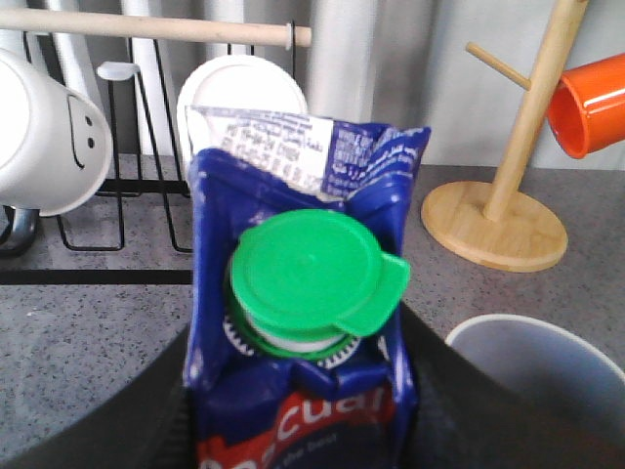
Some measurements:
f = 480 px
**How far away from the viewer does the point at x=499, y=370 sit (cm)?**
23.3 centimetres

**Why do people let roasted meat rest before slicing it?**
Resting helps the meat hold on to its juices when it's cut.

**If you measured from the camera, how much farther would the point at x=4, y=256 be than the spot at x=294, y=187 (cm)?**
21.4 centimetres

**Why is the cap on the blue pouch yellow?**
It's actually green, not yellow.

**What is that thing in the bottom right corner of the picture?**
It looks like a white cup or bowl, partly cut off by the edge of the picture.

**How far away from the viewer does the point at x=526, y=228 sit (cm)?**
43.1 centimetres

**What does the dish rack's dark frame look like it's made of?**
It looks like it's made of black metal wire.

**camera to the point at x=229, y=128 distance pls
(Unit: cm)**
9.8 centimetres

